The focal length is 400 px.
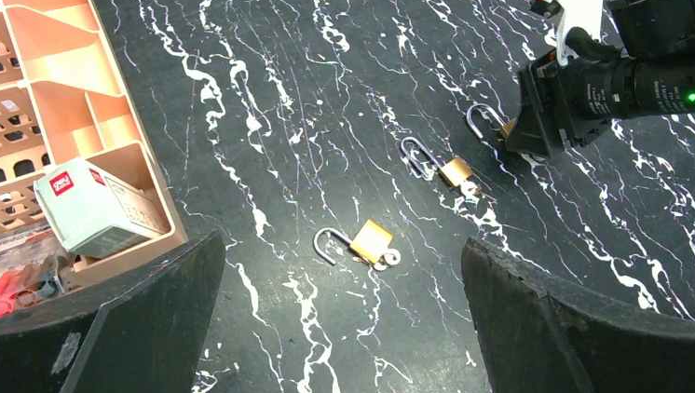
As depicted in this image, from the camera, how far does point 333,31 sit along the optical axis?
0.500 meters

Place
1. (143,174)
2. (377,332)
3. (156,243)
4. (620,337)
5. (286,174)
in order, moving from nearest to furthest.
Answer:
(620,337)
(156,243)
(143,174)
(377,332)
(286,174)

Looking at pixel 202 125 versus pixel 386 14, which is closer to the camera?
pixel 202 125

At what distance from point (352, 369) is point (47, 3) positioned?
0.489m

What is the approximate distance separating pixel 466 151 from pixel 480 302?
369 millimetres

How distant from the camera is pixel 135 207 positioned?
0.988ft

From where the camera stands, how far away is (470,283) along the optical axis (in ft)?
0.446

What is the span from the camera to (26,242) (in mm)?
294

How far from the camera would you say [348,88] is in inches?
18.68

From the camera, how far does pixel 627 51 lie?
1.039 feet

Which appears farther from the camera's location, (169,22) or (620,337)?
(169,22)

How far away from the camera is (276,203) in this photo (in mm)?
409

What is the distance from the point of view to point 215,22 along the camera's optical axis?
47.4 cm

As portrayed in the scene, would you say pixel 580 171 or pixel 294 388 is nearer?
pixel 294 388

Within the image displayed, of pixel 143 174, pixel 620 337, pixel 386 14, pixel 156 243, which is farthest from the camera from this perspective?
pixel 386 14

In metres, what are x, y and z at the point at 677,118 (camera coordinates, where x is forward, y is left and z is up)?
(0.559, -0.463, 0.109)

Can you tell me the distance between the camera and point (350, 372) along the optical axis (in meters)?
0.366

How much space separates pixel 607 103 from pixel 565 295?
0.336 meters

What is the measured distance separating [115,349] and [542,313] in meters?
0.090

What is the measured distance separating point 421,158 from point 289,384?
269 millimetres

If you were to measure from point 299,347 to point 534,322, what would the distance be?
1.006 ft

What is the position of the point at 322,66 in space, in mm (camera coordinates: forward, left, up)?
(479, 29, 155)

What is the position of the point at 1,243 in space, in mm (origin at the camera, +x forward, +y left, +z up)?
(301, 263, -36)
